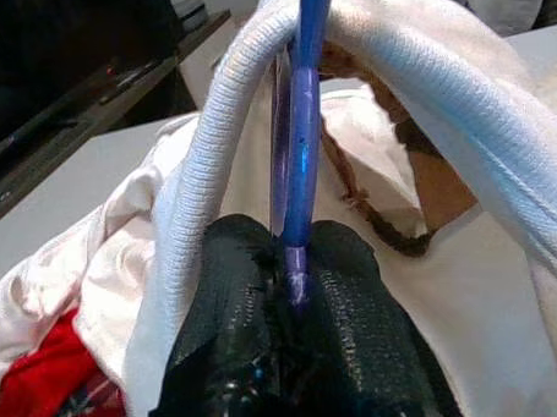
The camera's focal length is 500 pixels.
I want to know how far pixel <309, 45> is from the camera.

3.1 in or so.

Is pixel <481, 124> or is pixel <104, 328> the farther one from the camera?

Pixel <104, 328>, by depth.

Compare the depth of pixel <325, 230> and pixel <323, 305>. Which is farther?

I'd go with pixel <325, 230>.

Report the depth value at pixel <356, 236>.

It's 3.6 in away.

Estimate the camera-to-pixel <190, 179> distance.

Maybe 3.8 in.

